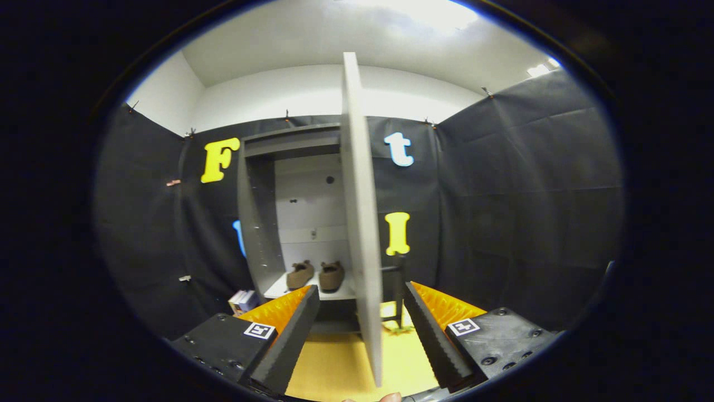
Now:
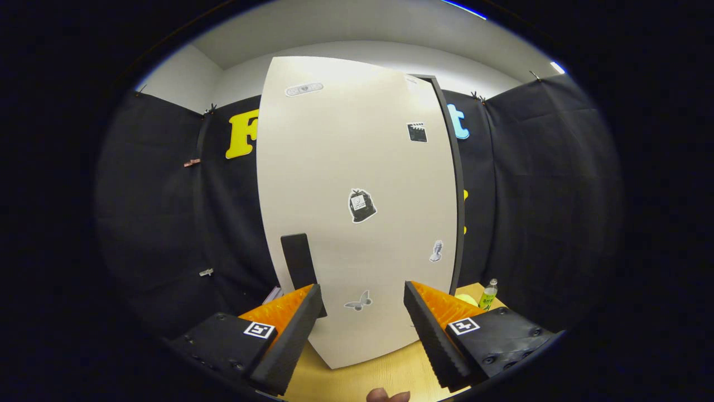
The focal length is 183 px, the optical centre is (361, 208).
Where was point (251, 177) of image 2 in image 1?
[223, 199]
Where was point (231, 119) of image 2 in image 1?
[206, 146]
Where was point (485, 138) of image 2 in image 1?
[430, 163]
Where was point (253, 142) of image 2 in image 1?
[225, 169]
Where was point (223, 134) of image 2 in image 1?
[200, 159]
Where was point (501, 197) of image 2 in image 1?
[445, 217]
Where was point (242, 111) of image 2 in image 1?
[216, 140]
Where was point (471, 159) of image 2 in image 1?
[413, 184]
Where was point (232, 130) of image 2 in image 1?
[207, 157]
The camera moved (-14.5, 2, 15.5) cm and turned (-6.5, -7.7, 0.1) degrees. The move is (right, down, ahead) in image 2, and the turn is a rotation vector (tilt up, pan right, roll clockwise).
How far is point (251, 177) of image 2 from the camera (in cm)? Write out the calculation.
In image 1: (223, 199)
Lens distortion: too large to triangulate
Depth by eye: about 72.8 cm
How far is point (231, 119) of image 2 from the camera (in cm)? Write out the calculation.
In image 1: (206, 146)
Lens distortion: too large to triangulate
Depth by eye: about 68.7 cm
